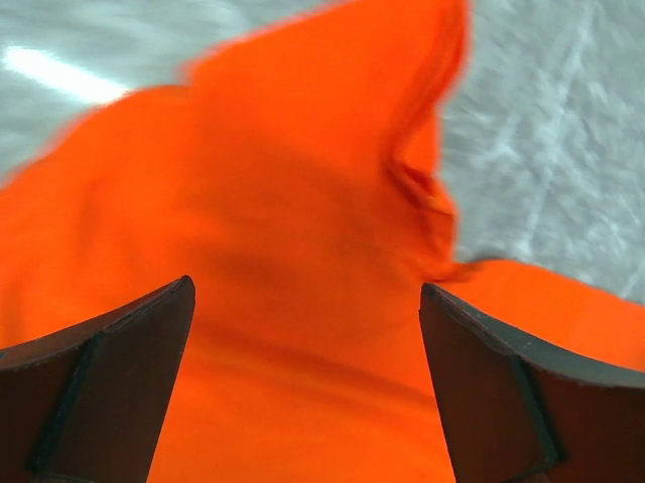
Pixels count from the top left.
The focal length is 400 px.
1. Which of the spot at (321, 429) and the spot at (283, 165) is at the front, depth-wise?
The spot at (283, 165).
2. Can you measure the spot at (535, 305) to the spot at (168, 254)?
0.273 m.
3. Kindly provide the distance between the spot at (321, 429) and the spot at (341, 304).
0.092 m.
4. between the spot at (535, 305) and the spot at (168, 254) which is further from camera
The spot at (535, 305).
5. The spot at (319, 82) — depth?
0.220 m.
6. Quick one: depth of the spot at (341, 304)?
0.254 m.
